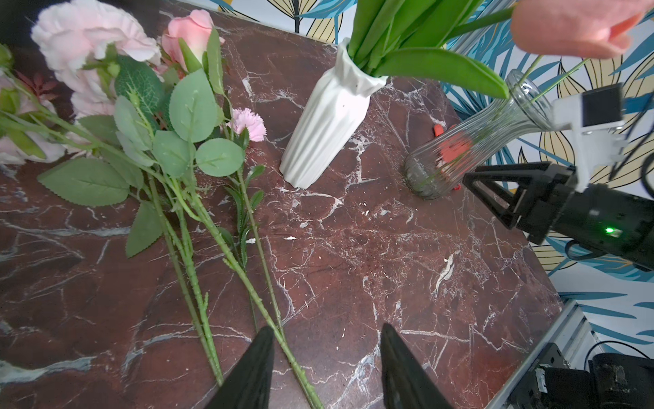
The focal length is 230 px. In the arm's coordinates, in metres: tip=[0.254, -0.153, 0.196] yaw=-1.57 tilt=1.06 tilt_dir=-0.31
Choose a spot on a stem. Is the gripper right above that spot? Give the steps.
Stem: at (248, 206)
Going straight down, the gripper lands at: (242, 338)
Offset right in the image ~ -0.021 m, ignoring height (the point only appears right of the landing spot because of the viewpoint)
Offset up in the image ~ 0.121 m
Image right, in the arm's axes = (cos(yaw), sin(yaw)) = (cos(-1.57), sin(-1.57)) = (0.001, -1.000)
Image up, in the arm's axes = (-sin(yaw), cos(yaw)) = (1.000, 0.001)
Move = offset right * image right + offset up * image up = -0.021 * (0.001, -1.000) + 0.121 * (1.000, 0.001) = (0.121, 0.021) m
New position = tip + move = (0.254, -0.153) + (0.121, 0.021) = (0.375, -0.132) m
Length of the move = sqrt(0.121**2 + 0.021**2) = 0.123 m
Lined up (within 0.02 m)? 0.123 >= 0.02, so no
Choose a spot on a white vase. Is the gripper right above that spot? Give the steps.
White vase: at (332, 117)
Going straight down, the gripper lands at: (242, 338)
Offset right in the image ~ 0.029 m
Offset up in the image ~ 0.178 m
Image right, in the arm's axes = (cos(yaw), sin(yaw)) = (cos(-1.57), sin(-1.57)) = (0.001, -1.000)
Image up, in the arm's axes = (-sin(yaw), cos(yaw)) = (1.000, 0.001)
Move = offset right * image right + offset up * image up = 0.029 * (0.001, -1.000) + 0.178 * (1.000, 0.001) = (0.178, -0.029) m
New position = tip + move = (0.254, -0.153) + (0.178, -0.029) = (0.432, -0.182) m
Length of the move = sqrt(0.178**2 + (-0.029)**2) = 0.180 m
Lined up (within 0.02 m)? 0.180 >= 0.02, so no
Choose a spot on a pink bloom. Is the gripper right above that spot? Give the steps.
Pink bloom: at (244, 118)
Going straight down, the gripper lands at: (242, 338)
Offset right in the image ~ -0.047 m
Offset up in the image ~ 0.218 m
Image right, in the arm's axes = (cos(yaw), sin(yaw)) = (cos(-1.57), sin(-1.57)) = (0.001, -1.000)
Image up, in the arm's axes = (-sin(yaw), cos(yaw)) = (1.000, 0.001)
Move = offset right * image right + offset up * image up = -0.047 * (0.001, -1.000) + 0.218 * (1.000, 0.001) = (0.218, 0.047) m
New position = tip + move = (0.254, -0.153) + (0.218, 0.047) = (0.472, -0.106) m
Length of the move = sqrt(0.218**2 + 0.047**2) = 0.223 m
Lined up (within 0.02 m)? 0.223 >= 0.02, so no
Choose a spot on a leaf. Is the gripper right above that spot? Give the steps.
Leaf: at (85, 181)
Going straight down, the gripper lands at: (242, 338)
Offset right in the image ~ -0.172 m
Offset up in the image ~ 0.125 m
Image right, in the arm's axes = (cos(yaw), sin(yaw)) = (cos(-1.57), sin(-1.57)) = (0.001, -1.000)
Image up, in the arm's axes = (-sin(yaw), cos(yaw)) = (1.000, 0.001)
Move = offset right * image right + offset up * image up = -0.172 * (0.001, -1.000) + 0.125 * (1.000, 0.001) = (0.125, 0.172) m
New position = tip + move = (0.254, -0.153) + (0.125, 0.172) = (0.379, 0.019) m
Length of the move = sqrt(0.125**2 + 0.172**2) = 0.213 m
Lined up (within 0.02 m)? 0.213 >= 0.02, so no
